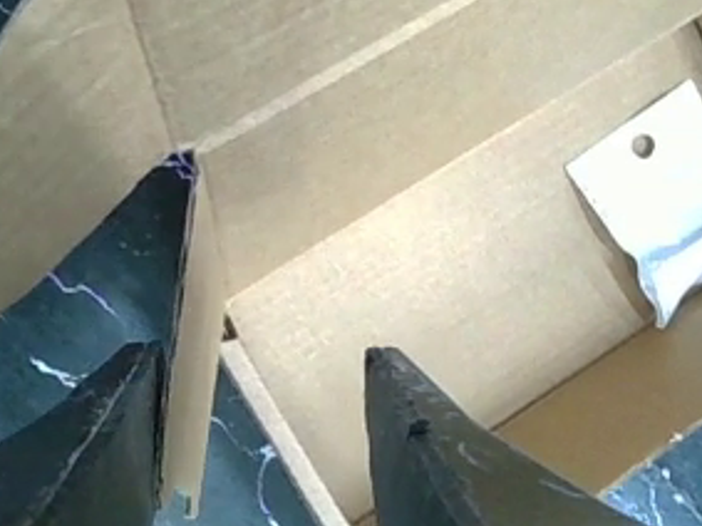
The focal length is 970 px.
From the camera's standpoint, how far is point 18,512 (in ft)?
0.260

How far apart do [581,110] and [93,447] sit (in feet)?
0.750

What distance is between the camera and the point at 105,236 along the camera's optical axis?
254 mm

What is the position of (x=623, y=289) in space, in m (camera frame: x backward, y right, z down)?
(-0.310, 0.085, 0.008)

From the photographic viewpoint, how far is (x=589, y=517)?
0.274 feet

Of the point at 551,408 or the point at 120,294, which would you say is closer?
the point at 120,294

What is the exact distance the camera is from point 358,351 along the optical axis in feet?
0.927

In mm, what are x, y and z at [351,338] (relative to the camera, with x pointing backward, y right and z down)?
(-281, -1, 22)

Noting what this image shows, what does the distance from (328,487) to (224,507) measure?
31 mm

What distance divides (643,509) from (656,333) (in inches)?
2.48

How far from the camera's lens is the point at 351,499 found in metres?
0.289

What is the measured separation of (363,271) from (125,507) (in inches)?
6.87

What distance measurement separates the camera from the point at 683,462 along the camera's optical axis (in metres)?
0.332

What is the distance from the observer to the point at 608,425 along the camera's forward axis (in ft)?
0.941

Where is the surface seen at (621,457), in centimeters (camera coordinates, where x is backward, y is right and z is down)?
(-27.5, 7.4, 5.4)

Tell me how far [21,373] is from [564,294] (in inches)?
6.39

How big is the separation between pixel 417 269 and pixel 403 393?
0.551 ft

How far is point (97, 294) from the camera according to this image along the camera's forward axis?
0.837 ft

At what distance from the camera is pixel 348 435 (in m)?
0.286
